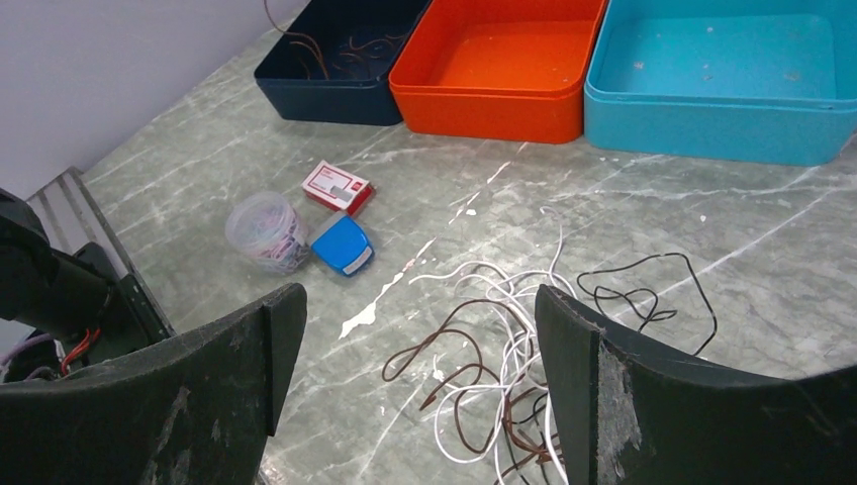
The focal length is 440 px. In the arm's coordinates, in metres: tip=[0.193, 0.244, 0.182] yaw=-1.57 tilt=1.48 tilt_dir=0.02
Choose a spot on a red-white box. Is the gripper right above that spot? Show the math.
Red-white box: pixel (338, 189)
Spot straight below the gripper: (497, 416)
Gap right in the image ≈ -0.135 m
Gap up in the image ≈ 0.213 m
Image right, in the arm's axes = (cos(yaw), sin(yaw)) = (cos(-1.57), sin(-1.57)) = (0.001, -1.000)
Image up, in the arm's axes = (-sin(yaw), cos(yaw)) = (1.000, 0.001)
Move = gap right × image right + gap up × image up = -0.135 × (0.001, -1.000) + 0.213 × (1.000, 0.001) = (0.213, 0.135) m
Goal = tip + move = (0.193, 0.244) + (0.213, 0.135) = (0.406, 0.379) m
Distance to move = √(0.213² + 0.135²) = 0.252 m
Lined up (within 0.02 m)? 0.252 ≥ 0.02, so no
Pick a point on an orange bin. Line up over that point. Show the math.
Orange bin: pixel (489, 70)
Spot straight below the gripper: (497, 416)
Gap right in the image ≈ 0.021 m
Gap up in the image ≈ 0.359 m
Image right, in the arm's axes = (cos(yaw), sin(yaw)) = (cos(-1.57), sin(-1.57)) = (0.001, -1.000)
Image up, in the arm's axes = (-sin(yaw), cos(yaw)) = (1.000, 0.001)
Move = gap right × image right + gap up × image up = 0.021 × (0.001, -1.000) + 0.359 × (1.000, 0.001) = (0.359, -0.021) m
Goal = tip + move = (0.193, 0.244) + (0.359, -0.021) = (0.552, 0.223) m
Distance to move = √(0.359² + (-0.021)²) = 0.360 m
Lined up before the move (within 0.02 m)? 0.360 ≥ 0.02, so no
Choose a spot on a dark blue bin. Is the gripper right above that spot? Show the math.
Dark blue bin: pixel (335, 90)
Spot straight below the gripper: (497, 416)
Gap right in the image ≈ -0.136 m
Gap up in the image ≈ 0.319 m
Image right, in the arm's axes = (cos(yaw), sin(yaw)) = (cos(-1.57), sin(-1.57)) = (0.001, -1.000)
Image up, in the arm's axes = (-sin(yaw), cos(yaw)) = (1.000, 0.001)
Move = gap right × image right + gap up × image up = -0.136 × (0.001, -1.000) + 0.319 × (1.000, 0.001) = (0.319, 0.136) m
Goal = tip + move = (0.193, 0.244) + (0.319, 0.136) = (0.512, 0.380) m
Distance to move = √(0.319² + 0.136²) = 0.347 m
Lined up (within 0.02 m)? 0.347 ≥ 0.02, so no
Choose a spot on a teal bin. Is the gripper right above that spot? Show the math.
Teal bin: pixel (722, 78)
Spot straight below the gripper: (497, 416)
Gap right in the image ≈ 0.224 m
Gap up in the image ≈ 0.271 m
Image right, in the arm's axes = (cos(yaw), sin(yaw)) = (cos(-1.57), sin(-1.57)) = (0.001, -1.000)
Image up, in the arm's axes = (-sin(yaw), cos(yaw)) = (1.000, 0.001)
Move = gap right × image right + gap up × image up = 0.224 × (0.001, -1.000) + 0.271 × (1.000, 0.001) = (0.271, -0.224) m
Goal = tip + move = (0.193, 0.244) + (0.271, -0.224) = (0.464, 0.020) m
Distance to move = √(0.271² + (-0.224)²) = 0.352 m
Lined up (within 0.02 m)? 0.352 ≥ 0.02, so no
